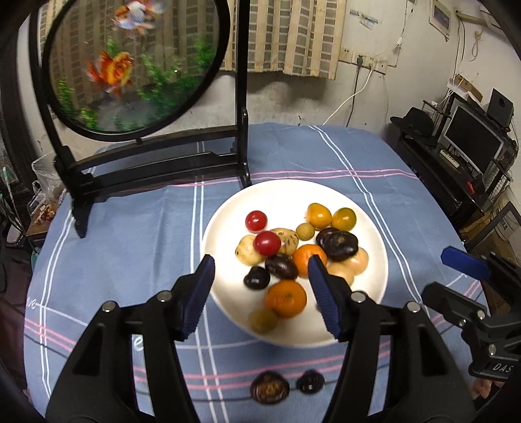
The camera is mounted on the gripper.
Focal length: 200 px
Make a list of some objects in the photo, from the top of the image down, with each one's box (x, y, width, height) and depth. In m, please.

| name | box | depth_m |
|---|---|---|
| white plate | [201, 179, 187, 169] | 0.322 |
| speckled yellow fruit | [306, 203, 26, 27] | 0.282 |
| speckled yellow fruit | [331, 208, 26, 23] | 0.277 |
| red cherry tomato | [245, 210, 22, 23] | 0.278 |
| speckled yellow fruit | [296, 223, 19, 18] | 0.274 |
| beige egg | [271, 228, 28, 28] | 0.245 |
| red cherry tomato | [253, 231, 28, 26] | 0.218 |
| black round fruit | [323, 231, 36, 31] | 0.230 |
| beige egg | [235, 235, 30, 31] | 0.238 |
| beige egg | [342, 247, 27, 29] | 0.234 |
| beige egg | [327, 262, 28, 24] | 0.215 |
| black round fruit | [243, 266, 28, 24] | 0.221 |

